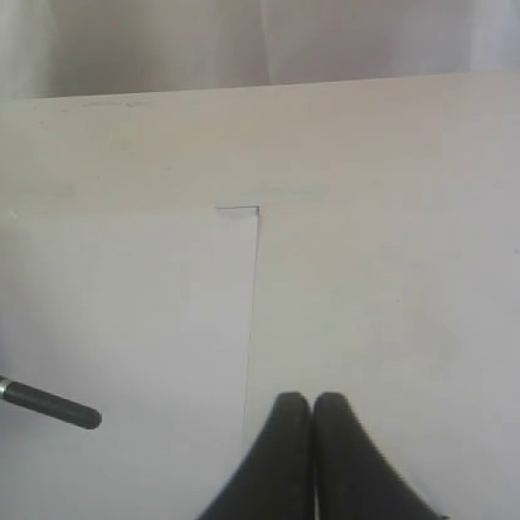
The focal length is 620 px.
The left-right offset of the paper at column 115, row 311 with respect to the end effector is 5 in to the left.
The fingertips would draw level with the paper at column 115, row 311 after a forward move of 10 in.
